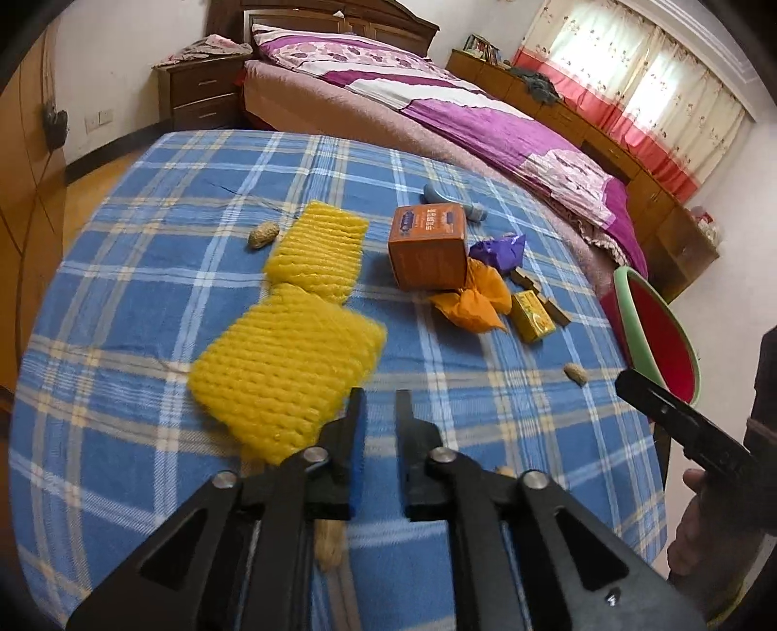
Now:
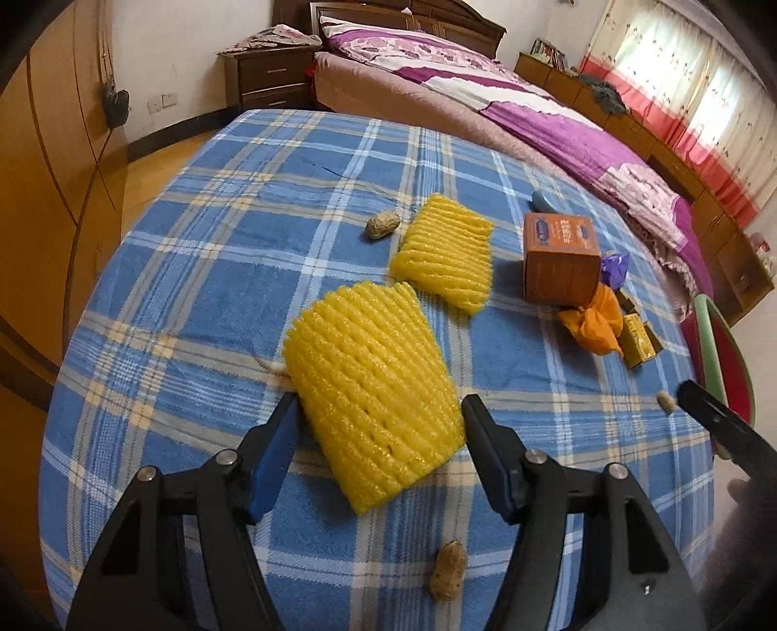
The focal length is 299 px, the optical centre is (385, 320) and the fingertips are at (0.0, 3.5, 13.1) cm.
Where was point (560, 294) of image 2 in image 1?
[429, 279]
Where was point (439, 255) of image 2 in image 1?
[305, 256]
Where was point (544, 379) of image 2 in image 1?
[416, 360]
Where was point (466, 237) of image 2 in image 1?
[338, 237]
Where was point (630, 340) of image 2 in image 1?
[523, 316]
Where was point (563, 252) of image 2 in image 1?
[422, 239]
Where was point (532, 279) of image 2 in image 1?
[399, 268]
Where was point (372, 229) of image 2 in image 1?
[253, 240]
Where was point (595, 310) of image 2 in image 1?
[474, 291]
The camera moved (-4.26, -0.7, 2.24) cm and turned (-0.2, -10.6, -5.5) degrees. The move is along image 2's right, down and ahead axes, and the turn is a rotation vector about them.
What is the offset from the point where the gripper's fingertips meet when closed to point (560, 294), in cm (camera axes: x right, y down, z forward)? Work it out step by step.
Same point in image 1: (429, 279)
Lens distortion: too large to triangulate
Estimated depth ~ 16.7 cm
Right of the camera ~ 11.2 cm
Down from the camera ~ -1.7 cm
Offset = (right, down, depth) - fingertips = (11.2, -1.7, 16.7) - (0.0, 3.5, 13.1) = (11.2, -5.2, 3.6) cm
Between the fingers? no
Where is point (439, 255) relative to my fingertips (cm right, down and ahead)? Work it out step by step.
Same point in image 1: (305, 256)
Lens distortion: small
Without the rotation = (305, 256) rotated by (0.2, 10.6, 5.5) degrees = (368, 252)
Shift in x = 368 - 439 = -71 px
Pixels from centre = 368 - 385 = -17 px
Depth = (focal length * move right - pixels from centre * move ahead) / shift = (299 * (-4.26) - (-17) * 2.24) / (-71) = (-1273.74 - (-38.08)) / (-71) = -1235.66 / (-71) = 17.4 cm
Right of the camera ~ 3.2 cm
Down from the camera ~ -3.9 cm
Offset = (right, down, depth) - fingertips = (3.2, -3.9, 17.4) - (0.0, 3.5, 13.1) = (3.2, -7.4, 4.3) cm
Between the fingers? no
